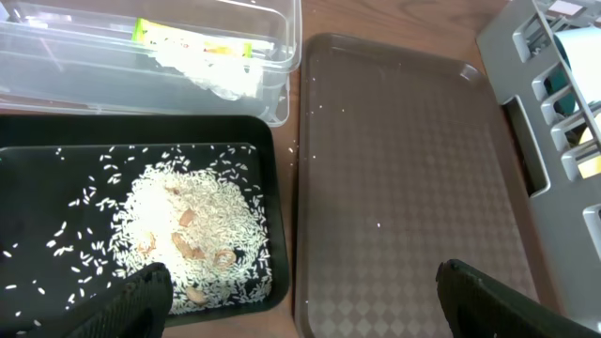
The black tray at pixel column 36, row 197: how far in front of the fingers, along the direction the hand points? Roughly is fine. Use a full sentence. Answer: Moving straight along its axis, the tool tip reaches the level of the black tray at pixel column 36, row 197 after 16 centimetres.
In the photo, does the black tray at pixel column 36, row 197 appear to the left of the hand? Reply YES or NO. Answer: YES
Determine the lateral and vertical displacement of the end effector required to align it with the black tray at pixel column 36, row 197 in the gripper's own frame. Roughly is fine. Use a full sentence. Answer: In the gripper's own frame, pointing the fingers straight at the black tray at pixel column 36, row 197 calls for a shift of 24 centimetres left and 7 centimetres down.
